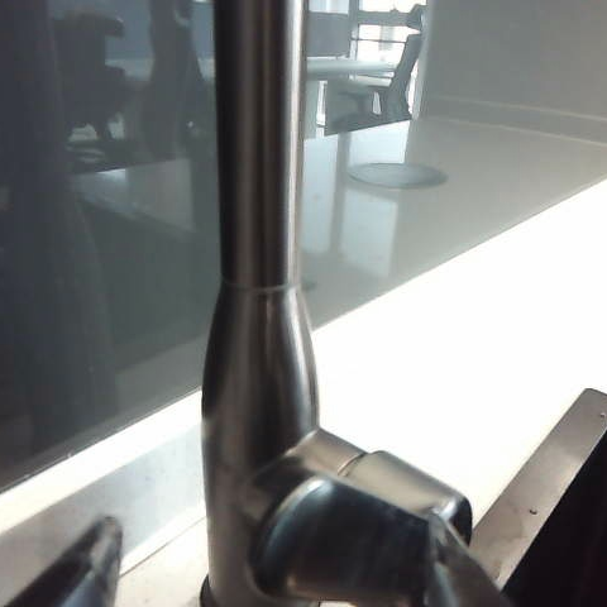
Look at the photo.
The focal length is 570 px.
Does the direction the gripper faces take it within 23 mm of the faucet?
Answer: No.
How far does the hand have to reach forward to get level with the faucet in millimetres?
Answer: 38 mm.
